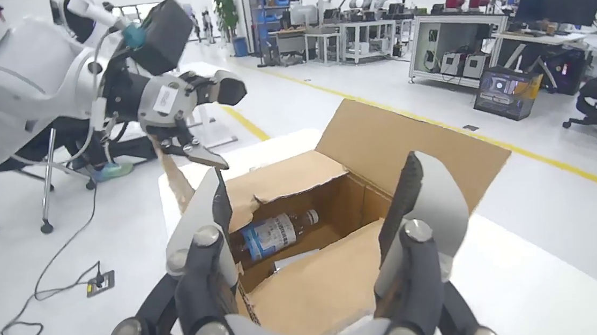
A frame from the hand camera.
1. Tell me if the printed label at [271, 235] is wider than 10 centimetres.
No.
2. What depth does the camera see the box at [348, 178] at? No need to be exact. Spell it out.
Forty-five centimetres.
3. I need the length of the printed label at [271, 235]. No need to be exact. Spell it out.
Nine centimetres.
